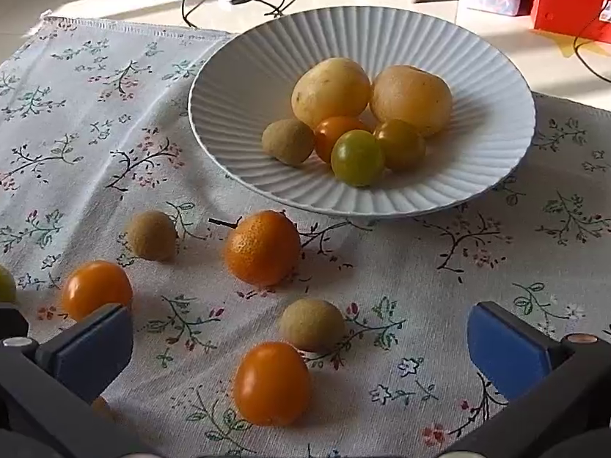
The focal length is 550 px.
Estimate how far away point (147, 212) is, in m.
0.28
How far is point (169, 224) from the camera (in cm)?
28.0
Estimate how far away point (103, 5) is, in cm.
126.0
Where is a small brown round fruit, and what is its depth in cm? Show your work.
Location: (286, 138)
Edge pixels: (265, 128), (312, 152)
Size in pixels = √((312 - 265)² + (152 - 128)²) = 53 px
Physical size ≈ 2.9 cm
Depth = focal length × physical size / size in pixels = 550 × 2.9 / 53 = 30.1 cm
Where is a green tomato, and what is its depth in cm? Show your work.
Location: (359, 162)
Edge pixels: (341, 136), (372, 183)
Size in pixels = √((372 - 341)² + (183 - 136)²) = 56 px
Physical size ≈ 2.9 cm
Depth = focal length × physical size / size in pixels = 550 × 2.9 / 56 = 28.5 cm
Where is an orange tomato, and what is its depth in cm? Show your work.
Location: (273, 387)
Edge pixels: (233, 383), (310, 383)
Size in pixels = 310 - 233 = 77 px
Physical size ≈ 3.1 cm
Depth = focal length × physical size / size in pixels = 550 × 3.1 / 77 = 22.1 cm
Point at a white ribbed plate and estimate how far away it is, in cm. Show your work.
Location: (245, 82)
Edge pixels: (189, 104), (535, 118)
Size in pixels = √((535 - 189)² + (118 - 104)²) = 346 px
Physical size ≈ 20.4 cm
Depth = focal length × physical size / size in pixels = 550 × 20.4 / 346 = 32.4 cm
